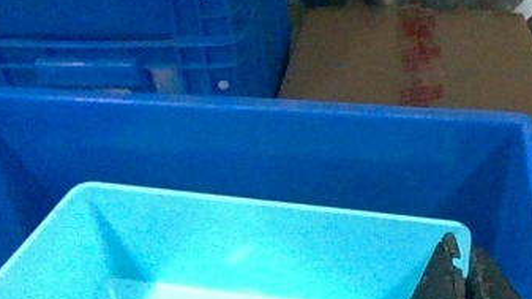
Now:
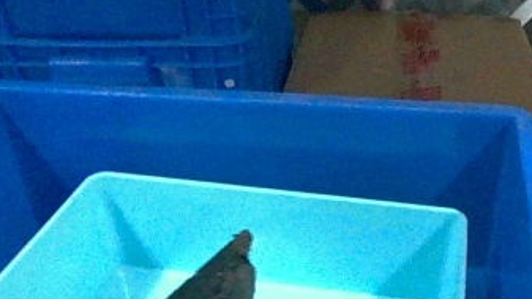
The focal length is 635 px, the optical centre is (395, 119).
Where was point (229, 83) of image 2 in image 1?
[223, 84]
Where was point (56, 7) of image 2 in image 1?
[41, 6]
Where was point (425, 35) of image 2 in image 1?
[426, 31]
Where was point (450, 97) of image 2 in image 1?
[452, 96]
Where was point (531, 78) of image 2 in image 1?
out of view
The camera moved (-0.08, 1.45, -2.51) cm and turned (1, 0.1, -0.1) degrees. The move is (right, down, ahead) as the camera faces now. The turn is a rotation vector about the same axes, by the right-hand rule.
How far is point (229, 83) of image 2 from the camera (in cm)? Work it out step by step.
Same point in image 1: (223, 84)
Lens distortion: small
Corrected for the turn = (223, 84) rotated by (-1, -0.1, 0.1) degrees = (222, 95)
Shift in y = 95 - 83 = 12 px
Pixels from centre = 95 - 119 = -24 px
Depth = (focal length × move down - pixels from centre × move ahead) / shift = (635 × 1.45 - (-24) × (-2.51)) / 12 = (920.75 - 60.24) / 12 = 860.51 / 12 = 71.7 cm
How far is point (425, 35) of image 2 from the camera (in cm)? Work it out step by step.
Same point in image 1: (426, 31)
Lens distortion: small
Corrected for the turn = (426, 31) rotated by (-1, -0.1, 0.1) degrees = (425, 42)
Shift in y = 42 - 35 = 7 px, too small to triangulate
Depth ≈ 103.6 cm
